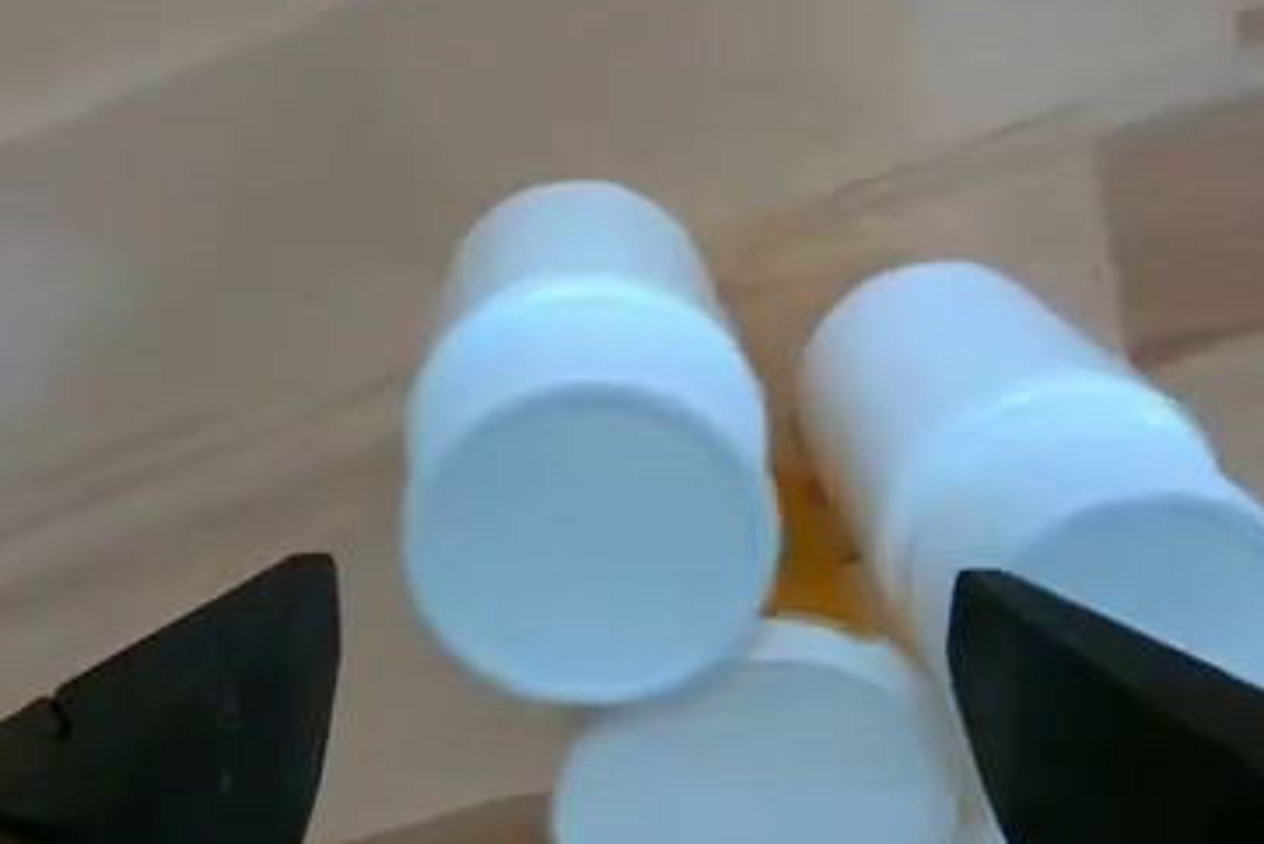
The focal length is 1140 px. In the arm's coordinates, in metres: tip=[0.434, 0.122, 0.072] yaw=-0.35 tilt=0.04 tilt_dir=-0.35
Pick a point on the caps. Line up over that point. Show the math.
Caps: at (589, 502)
Where the gripper would land: (666, 624)
Error right in the image ≈ -0.008 m
Error up in the image ≈ 0.013 m
Image right, in the arm's axes = (cos(yaw), sin(yaw)) = (cos(-0.35), sin(-0.35)) = (0.939, -0.343)
Image up, in the arm's axes = (-sin(yaw), cos(yaw)) = (0.343, 0.939)
Move = error right × image right + error up × image up = -0.008 × (0.939, -0.343) + 0.013 × (0.343, 0.939) = (-0.003, 0.015) m
Target = tip + move = (0.434, 0.122) + (-0.003, 0.015) = (0.431, 0.137) m
Length of the move = √((-0.003)² + 0.015²) = 0.015 m
Lined up before the move (within 0.02 m)? 0.015 < 0.02, so yes
